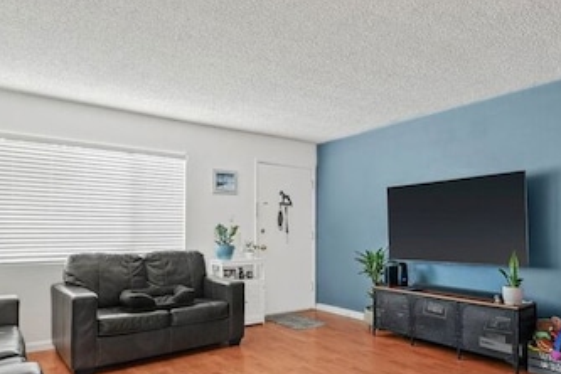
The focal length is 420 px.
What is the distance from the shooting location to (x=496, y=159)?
4.02 m

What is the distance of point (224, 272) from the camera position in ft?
16.0

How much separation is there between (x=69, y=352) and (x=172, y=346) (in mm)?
806

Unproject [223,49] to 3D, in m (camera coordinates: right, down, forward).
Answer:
(-0.39, -0.94, 3.14)

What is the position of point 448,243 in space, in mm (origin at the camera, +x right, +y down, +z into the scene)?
(1674, 577, 4041)

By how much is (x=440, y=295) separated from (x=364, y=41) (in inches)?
93.5

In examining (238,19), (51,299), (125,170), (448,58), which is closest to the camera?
(238,19)

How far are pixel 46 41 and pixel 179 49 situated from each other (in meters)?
0.88

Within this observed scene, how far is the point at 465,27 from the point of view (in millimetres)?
2753

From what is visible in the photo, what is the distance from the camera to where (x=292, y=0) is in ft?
8.19

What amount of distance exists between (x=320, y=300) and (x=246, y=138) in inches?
97.6

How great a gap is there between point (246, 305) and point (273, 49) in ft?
9.72

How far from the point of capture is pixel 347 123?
5.11 metres

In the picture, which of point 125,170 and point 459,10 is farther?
point 125,170

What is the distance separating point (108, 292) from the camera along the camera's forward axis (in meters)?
3.87

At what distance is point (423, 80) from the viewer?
144 inches

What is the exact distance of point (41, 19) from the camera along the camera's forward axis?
2.78 m

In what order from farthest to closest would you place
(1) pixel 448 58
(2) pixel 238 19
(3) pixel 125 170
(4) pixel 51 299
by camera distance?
(3) pixel 125 170, (4) pixel 51 299, (1) pixel 448 58, (2) pixel 238 19

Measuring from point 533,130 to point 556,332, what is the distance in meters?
1.77

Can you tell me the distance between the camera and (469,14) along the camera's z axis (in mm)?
2596

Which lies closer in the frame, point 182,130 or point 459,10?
point 459,10

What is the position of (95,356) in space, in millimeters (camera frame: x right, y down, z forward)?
(-1447, 1341, 3180)

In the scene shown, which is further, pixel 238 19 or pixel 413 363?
pixel 413 363
